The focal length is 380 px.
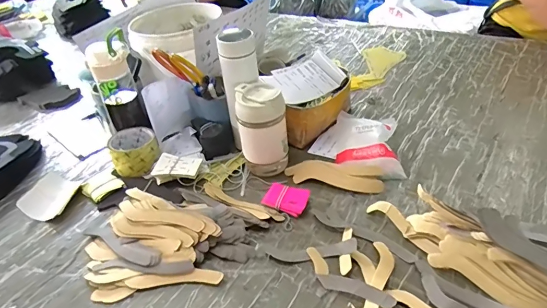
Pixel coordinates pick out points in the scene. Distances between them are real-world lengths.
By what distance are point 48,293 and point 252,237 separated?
0.974 feet

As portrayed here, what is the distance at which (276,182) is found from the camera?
0.660 m

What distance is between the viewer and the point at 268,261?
54.6 cm

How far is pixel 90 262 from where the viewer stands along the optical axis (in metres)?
0.571

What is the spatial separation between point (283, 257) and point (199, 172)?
0.241 metres

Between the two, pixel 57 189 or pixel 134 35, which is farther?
pixel 134 35

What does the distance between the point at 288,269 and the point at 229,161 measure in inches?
10.37

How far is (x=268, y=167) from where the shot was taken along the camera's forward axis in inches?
27.40

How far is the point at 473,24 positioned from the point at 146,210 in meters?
1.337

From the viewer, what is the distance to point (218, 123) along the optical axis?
2.473 ft

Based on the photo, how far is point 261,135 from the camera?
2.136ft

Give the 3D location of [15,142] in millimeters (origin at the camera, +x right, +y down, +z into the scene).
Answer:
(-552, -25, 820)

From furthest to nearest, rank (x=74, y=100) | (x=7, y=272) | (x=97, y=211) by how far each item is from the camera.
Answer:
(x=74, y=100), (x=97, y=211), (x=7, y=272)

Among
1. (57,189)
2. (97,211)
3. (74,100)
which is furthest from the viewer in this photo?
(74,100)

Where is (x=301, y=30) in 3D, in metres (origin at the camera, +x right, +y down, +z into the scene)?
(0.091, -0.396, 1.226)

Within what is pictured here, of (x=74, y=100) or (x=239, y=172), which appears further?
(x=74, y=100)

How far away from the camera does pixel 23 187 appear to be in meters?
0.744

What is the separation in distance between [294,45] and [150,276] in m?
0.814

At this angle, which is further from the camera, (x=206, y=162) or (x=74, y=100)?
(x=74, y=100)

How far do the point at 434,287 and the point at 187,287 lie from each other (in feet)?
1.066

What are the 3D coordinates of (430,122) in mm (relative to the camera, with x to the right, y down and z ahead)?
(318, -64, 779)

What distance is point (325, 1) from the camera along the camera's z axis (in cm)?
171.5

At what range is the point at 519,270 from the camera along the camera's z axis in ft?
1.511
